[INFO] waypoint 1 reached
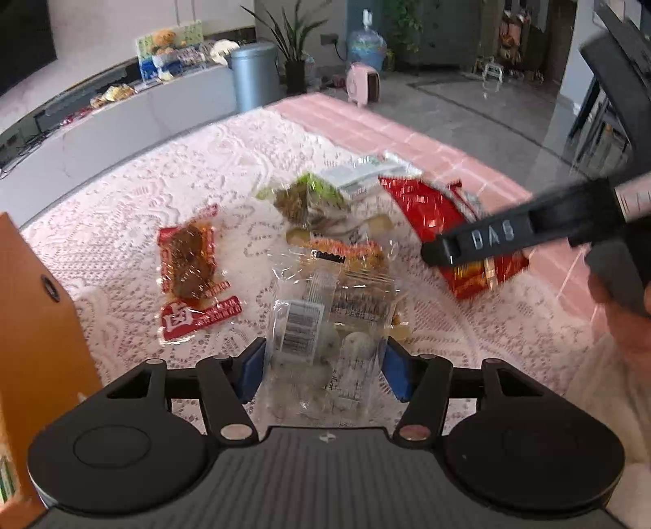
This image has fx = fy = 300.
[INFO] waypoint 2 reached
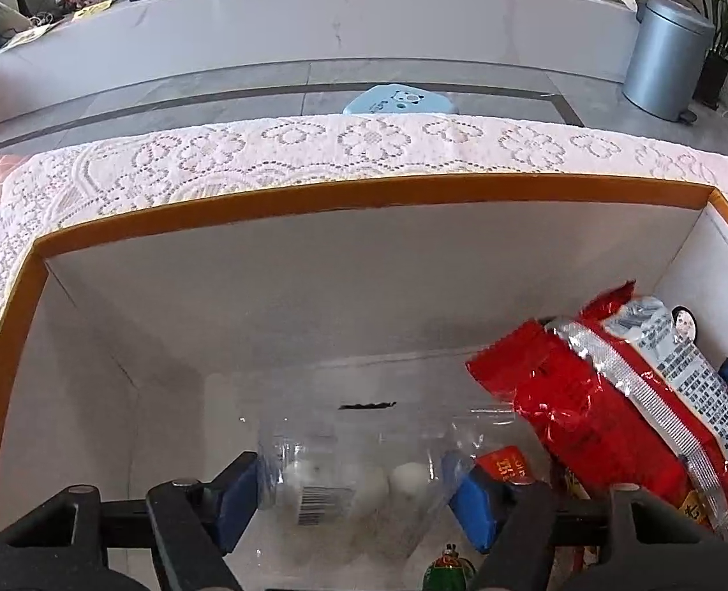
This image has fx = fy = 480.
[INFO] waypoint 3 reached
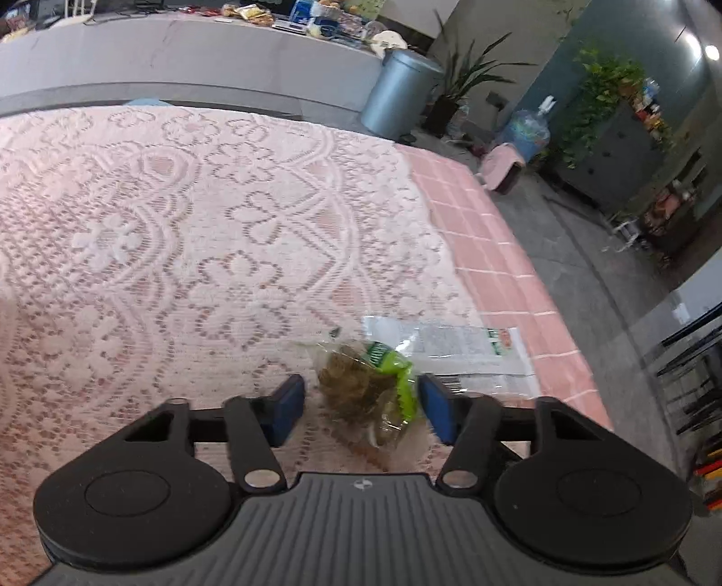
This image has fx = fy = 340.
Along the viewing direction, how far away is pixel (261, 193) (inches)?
9.4 inches.

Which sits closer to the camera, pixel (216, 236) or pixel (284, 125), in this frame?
Pixel (216, 236).

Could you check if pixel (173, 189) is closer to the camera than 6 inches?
No.

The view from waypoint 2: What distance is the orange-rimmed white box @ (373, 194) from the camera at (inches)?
6.4 inches.

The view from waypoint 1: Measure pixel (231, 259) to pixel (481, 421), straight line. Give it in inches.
8.7 inches.

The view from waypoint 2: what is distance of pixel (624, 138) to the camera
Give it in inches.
16.1 inches.

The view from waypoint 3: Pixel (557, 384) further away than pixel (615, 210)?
No.

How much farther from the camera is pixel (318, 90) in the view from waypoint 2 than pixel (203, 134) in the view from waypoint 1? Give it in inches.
34.7 inches.

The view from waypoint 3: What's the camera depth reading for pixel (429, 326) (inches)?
8.7 inches.

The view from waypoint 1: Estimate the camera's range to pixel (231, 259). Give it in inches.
9.5 inches.

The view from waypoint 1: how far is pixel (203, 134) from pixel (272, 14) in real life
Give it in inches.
67.5 inches.

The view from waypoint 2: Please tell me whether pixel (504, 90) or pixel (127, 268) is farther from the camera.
Pixel (504, 90).

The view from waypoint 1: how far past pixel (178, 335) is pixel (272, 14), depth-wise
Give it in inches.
46.6 inches.

